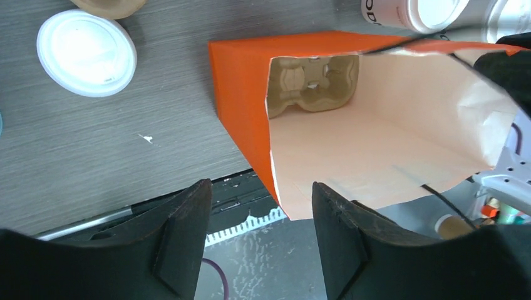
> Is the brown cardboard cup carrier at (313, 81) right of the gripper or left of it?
right
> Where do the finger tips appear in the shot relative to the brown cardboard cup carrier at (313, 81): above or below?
below
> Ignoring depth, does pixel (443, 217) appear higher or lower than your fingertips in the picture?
lower
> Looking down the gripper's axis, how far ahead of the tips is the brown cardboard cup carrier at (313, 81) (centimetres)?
26.7
